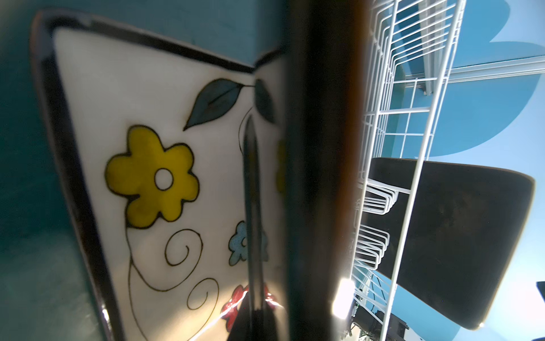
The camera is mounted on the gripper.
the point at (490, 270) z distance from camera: 0.235 meters
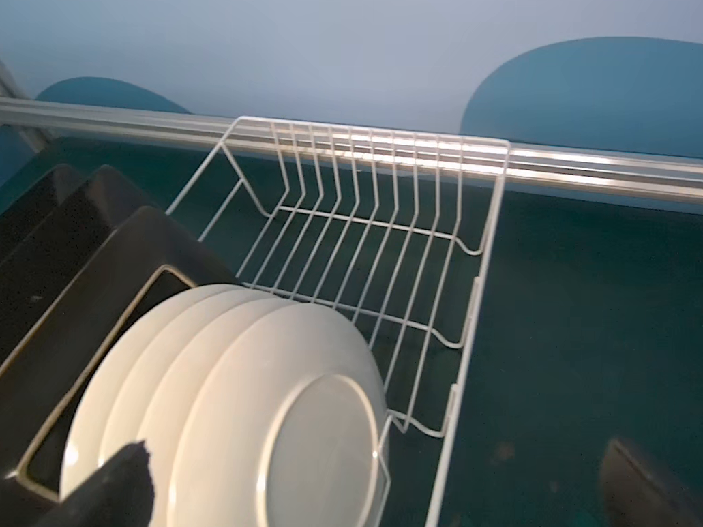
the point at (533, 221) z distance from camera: 0.520 meters
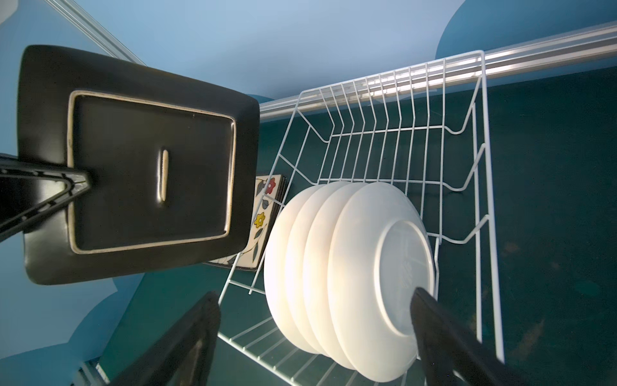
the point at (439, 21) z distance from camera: 0.352 meters
